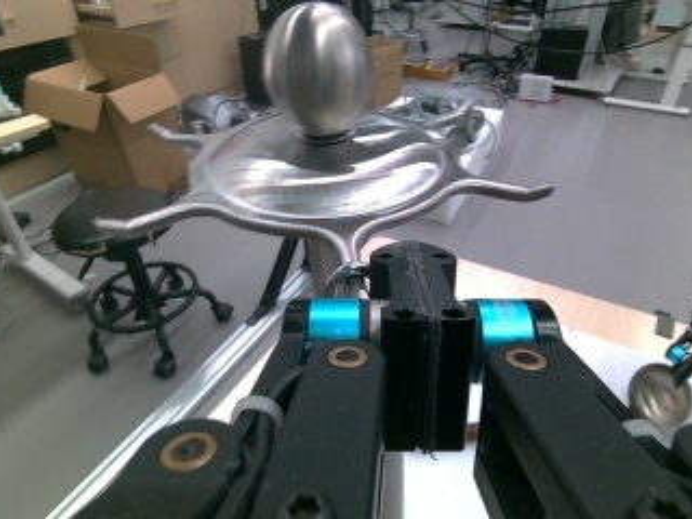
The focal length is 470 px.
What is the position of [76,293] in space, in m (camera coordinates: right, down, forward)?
(-0.884, 0.110, 1.570)

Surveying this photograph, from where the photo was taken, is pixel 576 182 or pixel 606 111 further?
pixel 606 111

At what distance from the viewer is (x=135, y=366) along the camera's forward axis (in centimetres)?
141.1

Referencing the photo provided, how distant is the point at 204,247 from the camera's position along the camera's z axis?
188.2 centimetres

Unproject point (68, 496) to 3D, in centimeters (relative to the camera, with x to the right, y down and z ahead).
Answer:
(-65.0, 55.5, 111.7)

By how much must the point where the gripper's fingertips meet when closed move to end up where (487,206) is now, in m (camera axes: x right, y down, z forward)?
(0.595, -0.235, 1.881)

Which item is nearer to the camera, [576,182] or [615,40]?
[576,182]

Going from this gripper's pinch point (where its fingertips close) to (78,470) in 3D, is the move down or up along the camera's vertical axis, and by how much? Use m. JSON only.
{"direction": "down", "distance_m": 0.509}

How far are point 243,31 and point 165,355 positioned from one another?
233.4cm

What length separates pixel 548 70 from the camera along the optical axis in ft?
10.198

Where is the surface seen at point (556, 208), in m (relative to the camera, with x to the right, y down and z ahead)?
(0.900, -0.217, 1.965)

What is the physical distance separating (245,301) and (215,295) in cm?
11.7

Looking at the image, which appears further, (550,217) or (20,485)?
(550,217)

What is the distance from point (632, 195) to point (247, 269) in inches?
66.57

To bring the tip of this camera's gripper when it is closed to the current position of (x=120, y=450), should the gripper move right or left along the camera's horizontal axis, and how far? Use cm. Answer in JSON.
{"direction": "left", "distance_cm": 58.0}

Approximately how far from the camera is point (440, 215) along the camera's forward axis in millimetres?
1902

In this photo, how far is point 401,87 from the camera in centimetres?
285.0

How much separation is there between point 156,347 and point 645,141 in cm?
258.8

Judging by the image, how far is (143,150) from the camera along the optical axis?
1983mm

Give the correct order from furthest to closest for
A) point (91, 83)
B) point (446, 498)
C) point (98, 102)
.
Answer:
point (91, 83)
point (98, 102)
point (446, 498)

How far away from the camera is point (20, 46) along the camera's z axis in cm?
211.4

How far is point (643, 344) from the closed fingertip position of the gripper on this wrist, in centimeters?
62.0

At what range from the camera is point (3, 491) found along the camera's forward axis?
1.130m

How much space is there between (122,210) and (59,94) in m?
0.971

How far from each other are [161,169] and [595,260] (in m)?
1.825

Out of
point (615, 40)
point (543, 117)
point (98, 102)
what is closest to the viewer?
point (98, 102)

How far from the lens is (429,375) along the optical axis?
82mm
